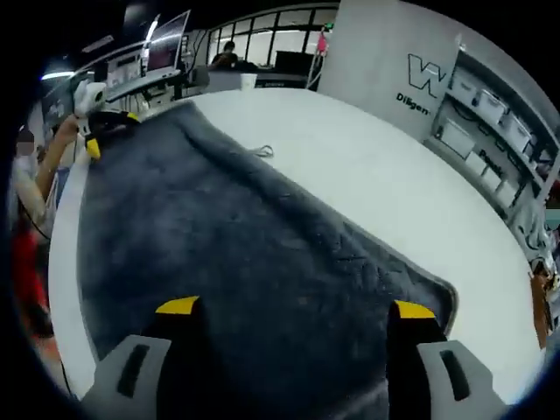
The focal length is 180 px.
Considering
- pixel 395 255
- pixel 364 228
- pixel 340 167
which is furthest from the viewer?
pixel 340 167

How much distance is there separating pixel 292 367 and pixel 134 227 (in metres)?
0.21

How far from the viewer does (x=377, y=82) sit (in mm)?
1767

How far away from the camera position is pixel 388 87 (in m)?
1.72

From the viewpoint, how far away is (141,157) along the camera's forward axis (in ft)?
0.78

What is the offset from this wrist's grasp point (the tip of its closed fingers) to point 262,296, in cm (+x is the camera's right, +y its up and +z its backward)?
(-3.4, -0.8, -1.2)

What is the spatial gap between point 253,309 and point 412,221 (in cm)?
25.4

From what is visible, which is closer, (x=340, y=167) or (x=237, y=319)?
(x=237, y=319)

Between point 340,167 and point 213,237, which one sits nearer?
point 213,237

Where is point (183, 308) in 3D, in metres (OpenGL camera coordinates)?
(-0.059, -0.050, -0.082)

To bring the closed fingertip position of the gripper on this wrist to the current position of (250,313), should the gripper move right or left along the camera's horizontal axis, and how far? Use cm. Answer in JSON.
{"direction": "left", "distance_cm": 4.2}

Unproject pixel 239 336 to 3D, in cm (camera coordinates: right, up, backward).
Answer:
(-3.8, -8.8, -11.4)

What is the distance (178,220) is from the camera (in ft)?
0.57

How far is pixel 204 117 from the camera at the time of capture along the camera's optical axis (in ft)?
1.21

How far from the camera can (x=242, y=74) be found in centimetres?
61.6

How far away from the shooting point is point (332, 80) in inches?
80.57

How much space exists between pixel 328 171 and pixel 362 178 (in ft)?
0.21

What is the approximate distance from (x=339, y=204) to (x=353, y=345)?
0.17 metres

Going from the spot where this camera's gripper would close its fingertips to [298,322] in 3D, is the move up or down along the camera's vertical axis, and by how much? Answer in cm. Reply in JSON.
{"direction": "down", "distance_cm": 2.6}

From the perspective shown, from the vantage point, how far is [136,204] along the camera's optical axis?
6.82 inches

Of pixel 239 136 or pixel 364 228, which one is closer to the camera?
pixel 364 228

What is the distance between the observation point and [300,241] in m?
0.18

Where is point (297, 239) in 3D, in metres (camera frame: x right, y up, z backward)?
(0.007, -0.020, -0.180)

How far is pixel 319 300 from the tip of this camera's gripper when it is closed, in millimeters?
24

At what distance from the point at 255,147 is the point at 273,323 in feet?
0.89

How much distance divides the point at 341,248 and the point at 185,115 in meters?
0.47

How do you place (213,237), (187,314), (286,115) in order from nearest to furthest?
(187,314) < (213,237) < (286,115)
